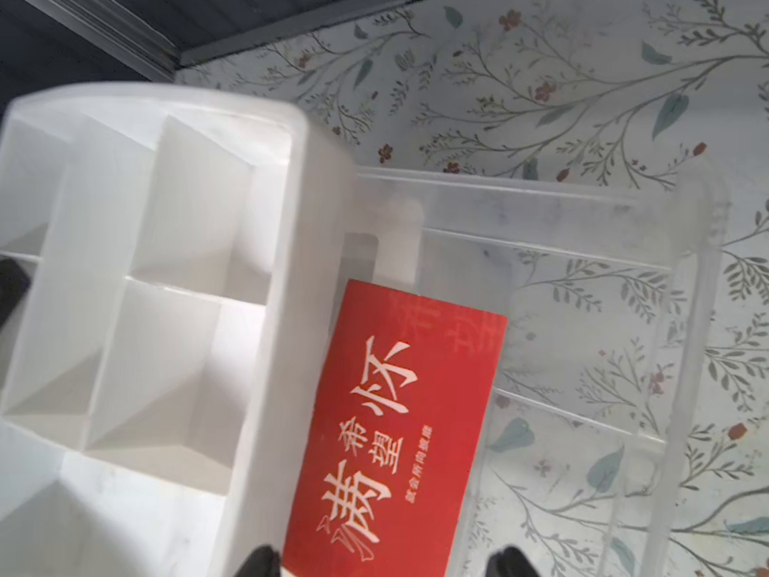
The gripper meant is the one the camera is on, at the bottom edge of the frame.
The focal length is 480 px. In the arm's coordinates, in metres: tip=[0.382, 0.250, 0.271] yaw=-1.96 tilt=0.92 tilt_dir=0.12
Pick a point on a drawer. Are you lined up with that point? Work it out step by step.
Drawer: pixel (684, 340)
Where the gripper would land, going straight down: (610, 502)
Offset right in the image ≈ 0.053 m
Offset up in the image ≈ 0.090 m
Image right, in the arm's axes = (cos(yaw), sin(yaw)) = (cos(-1.96), sin(-1.96)) = (-0.379, -0.925)
Image up, in the arm's axes = (-sin(yaw), cos(yaw)) = (0.925, -0.379)
Move = offset right × image right + offset up × image up = 0.053 × (-0.379, -0.925) + 0.090 × (0.925, -0.379) = (0.063, -0.083) m
Target = tip + move = (0.382, 0.250) + (0.063, -0.083) = (0.445, 0.167) m
Distance to move = √(0.063² + (-0.083)²) = 0.104 m
Lined up (within 0.02 m)? 0.104 ≥ 0.02, so no
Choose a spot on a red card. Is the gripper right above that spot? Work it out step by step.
Red card: pixel (393, 443)
Where the gripper would land, going straight down: (610, 502)
Offset right in the image ≈ -0.064 m
Offset up in the image ≈ 0.028 m
Image right, in the arm's axes = (cos(yaw), sin(yaw)) = (cos(-1.96), sin(-1.96)) = (-0.379, -0.925)
Image up, in the arm's axes = (-sin(yaw), cos(yaw)) = (0.925, -0.379)
Move = offset right × image right + offset up × image up = -0.064 × (-0.379, -0.925) + 0.028 × (0.925, -0.379) = (0.050, 0.049) m
Target = tip + move = (0.382, 0.250) + (0.050, 0.049) = (0.432, 0.299) m
Distance to move = √(0.050² + 0.049²) = 0.070 m
Lined up (within 0.02 m)? 0.070 ≥ 0.02, so no
